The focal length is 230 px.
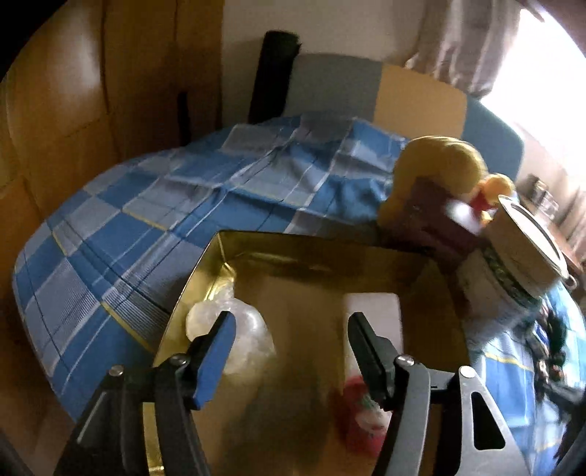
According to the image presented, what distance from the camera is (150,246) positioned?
0.295 meters

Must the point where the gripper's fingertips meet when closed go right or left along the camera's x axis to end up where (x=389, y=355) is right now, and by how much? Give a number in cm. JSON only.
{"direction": "right", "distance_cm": 4.0}

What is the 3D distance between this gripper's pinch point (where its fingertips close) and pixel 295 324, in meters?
0.107

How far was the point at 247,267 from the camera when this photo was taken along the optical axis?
0.912ft

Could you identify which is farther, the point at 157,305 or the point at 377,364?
the point at 157,305

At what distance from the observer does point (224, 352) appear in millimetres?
98

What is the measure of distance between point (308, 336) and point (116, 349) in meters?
0.222

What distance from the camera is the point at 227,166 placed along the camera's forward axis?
0.473m

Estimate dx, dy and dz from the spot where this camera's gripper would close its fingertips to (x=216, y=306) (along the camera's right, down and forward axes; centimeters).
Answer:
(-6.7, 1.1, 6.1)

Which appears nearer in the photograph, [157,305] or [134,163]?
[157,305]

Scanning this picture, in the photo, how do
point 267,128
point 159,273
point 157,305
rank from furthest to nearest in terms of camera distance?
point 267,128
point 159,273
point 157,305

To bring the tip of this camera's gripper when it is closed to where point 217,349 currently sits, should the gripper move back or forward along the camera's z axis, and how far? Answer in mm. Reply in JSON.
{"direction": "back", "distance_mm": 41}

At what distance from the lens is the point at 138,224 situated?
1.078 ft

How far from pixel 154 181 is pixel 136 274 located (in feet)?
0.911

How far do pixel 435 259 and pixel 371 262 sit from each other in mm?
84

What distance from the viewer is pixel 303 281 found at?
26.8 cm

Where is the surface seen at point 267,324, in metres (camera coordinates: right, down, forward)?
(-0.024, 0.073, 0.229)

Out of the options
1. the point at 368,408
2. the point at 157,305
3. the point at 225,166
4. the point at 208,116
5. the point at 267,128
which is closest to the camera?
the point at 368,408

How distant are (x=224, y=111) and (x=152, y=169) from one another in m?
0.895

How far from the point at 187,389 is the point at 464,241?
27.9 cm

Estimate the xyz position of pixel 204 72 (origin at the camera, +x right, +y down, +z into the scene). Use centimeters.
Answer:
(-45.0, -95.7, 81.5)

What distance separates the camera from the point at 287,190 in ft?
1.327

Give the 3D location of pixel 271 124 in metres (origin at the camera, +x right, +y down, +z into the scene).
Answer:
(-0.063, -0.436, 0.654)

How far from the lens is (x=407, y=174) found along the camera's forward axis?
0.916ft

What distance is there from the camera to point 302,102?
76.7 cm

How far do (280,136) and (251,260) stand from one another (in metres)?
0.475
